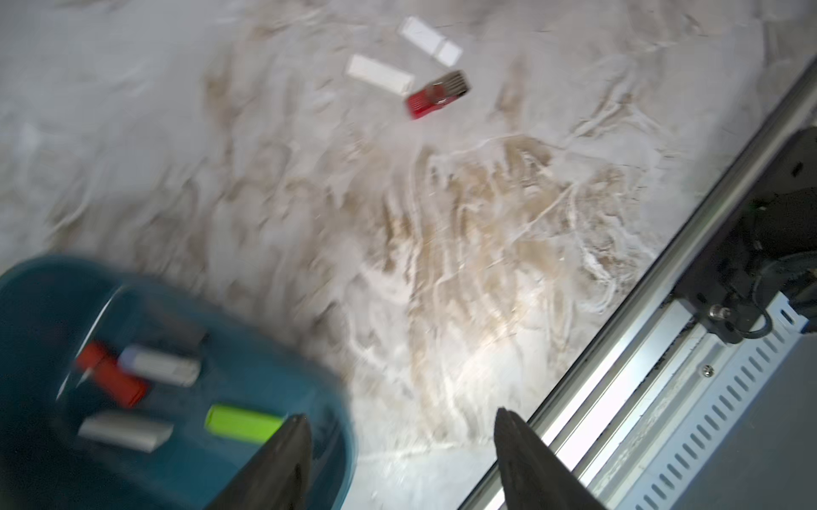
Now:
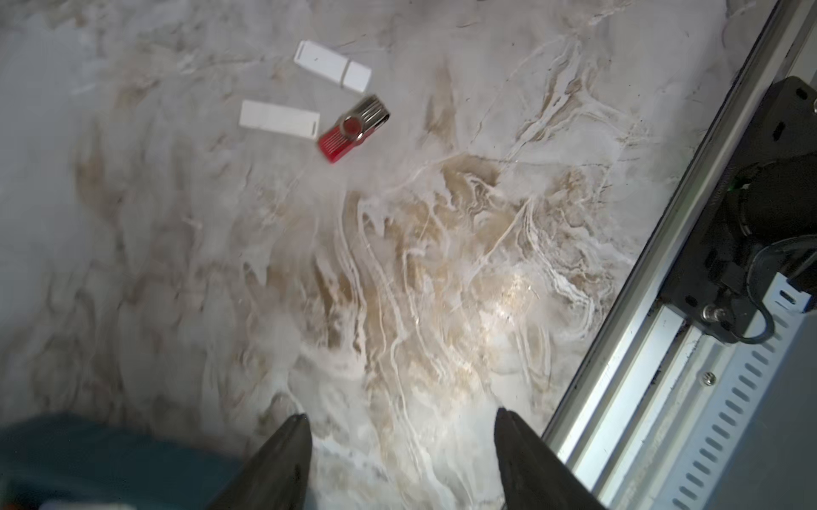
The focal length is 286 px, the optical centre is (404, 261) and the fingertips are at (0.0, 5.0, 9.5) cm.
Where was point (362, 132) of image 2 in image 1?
[444, 99]
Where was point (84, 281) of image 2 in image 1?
[194, 174]
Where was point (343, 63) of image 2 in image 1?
[439, 40]
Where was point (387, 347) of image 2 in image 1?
[432, 282]
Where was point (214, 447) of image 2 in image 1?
[272, 334]
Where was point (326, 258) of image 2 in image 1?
[395, 196]
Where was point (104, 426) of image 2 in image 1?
[185, 295]
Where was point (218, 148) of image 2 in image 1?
[325, 88]
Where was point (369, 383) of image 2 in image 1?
[412, 310]
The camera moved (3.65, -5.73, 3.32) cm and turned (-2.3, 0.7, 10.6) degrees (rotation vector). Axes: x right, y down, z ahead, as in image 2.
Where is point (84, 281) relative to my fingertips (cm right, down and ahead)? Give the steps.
In image 1: (194, 174)
Lens distortion: small
Without the rotation = (194, 174) rotated by (2.3, -0.7, -10.6) degrees = (173, 202)
Disparity in x = 173 - 84 = 89 px
Pixels from centre = 173 - 404 = -231 px
Depth = (focal length · move right - pixels from centre · move ahead) / disparity = (286 · 3.65 - (-231) · 3.32) / 89 = (1043.9 - (-766.92)) / 89 = 1810.82 / 89 = 20.3 cm
Right of the camera = (x - centre x) · depth / focal length = (84 - 404) · 20.3 / 286 = -22.7 cm
Down from the camera = (y - centre y) · depth / focal length = (281 - 261) · 20.3 / 286 = 1.4 cm
From the fingertips = (right, down, depth) - fingertips = (-22.7, 1.4, 20.3) - (0.0, 5.0, 9.5) = (-22.7, -3.6, 10.8) cm
Would the fingertips close on that exact spot? no
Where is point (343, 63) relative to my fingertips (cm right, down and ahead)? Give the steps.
In image 1: (439, 40)
Lens distortion: small
Without the rotation = (439, 40) rotated by (2.3, -0.7, -10.6) degrees = (393, 19)
Disparity in x = 393 - 343 = 50 px
Pixels from centre = 393 - 404 = -11 px
Depth = (focal length · move right - pixels from centre · move ahead) / disparity = (286 · 3.65 - (-11) · 3.32) / 50 = (1043.9 - (-36.52)) / 50 = 1080.42 / 50 = 21.6 cm
Right of the camera ≈ -4.6 cm
Down from the camera ≈ -14.1 cm
From the fingertips = (right, down, depth) - fingertips = (-4.6, -14.1, 21.6) - (0.0, 5.0, 9.5) = (-4.6, -19.1, 12.1) cm
Would the fingertips close on that exact spot? no
